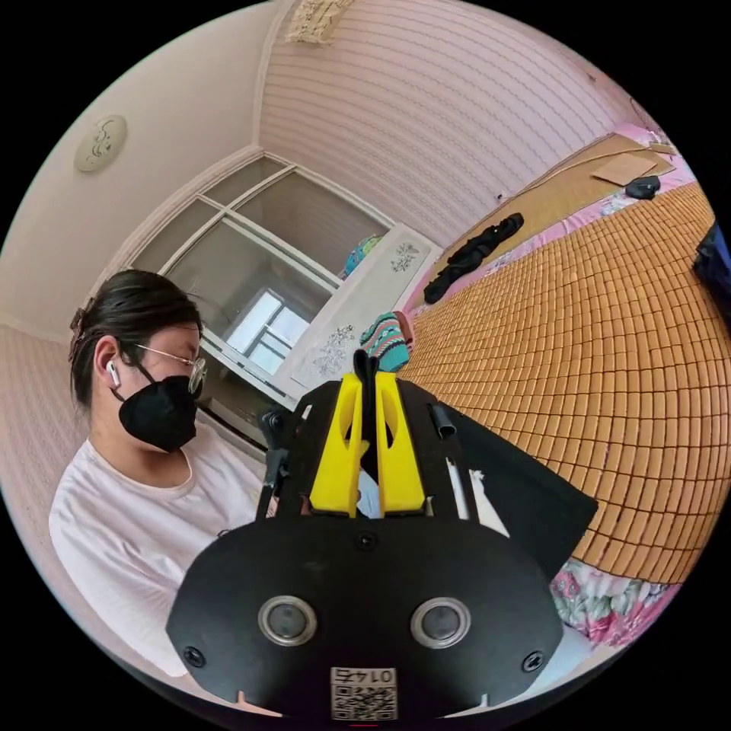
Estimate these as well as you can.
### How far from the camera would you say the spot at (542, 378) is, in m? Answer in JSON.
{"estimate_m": 0.311}

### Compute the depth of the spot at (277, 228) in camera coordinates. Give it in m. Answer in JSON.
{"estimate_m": 1.542}

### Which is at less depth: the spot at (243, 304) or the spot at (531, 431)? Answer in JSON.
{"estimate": "spot at (531, 431)"}

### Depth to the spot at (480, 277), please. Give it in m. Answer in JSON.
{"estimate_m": 0.750}

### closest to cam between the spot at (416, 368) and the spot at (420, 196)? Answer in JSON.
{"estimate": "spot at (416, 368)"}

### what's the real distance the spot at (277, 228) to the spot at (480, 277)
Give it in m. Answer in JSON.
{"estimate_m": 1.736}

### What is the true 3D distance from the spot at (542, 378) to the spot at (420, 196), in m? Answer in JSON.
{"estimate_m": 1.632}

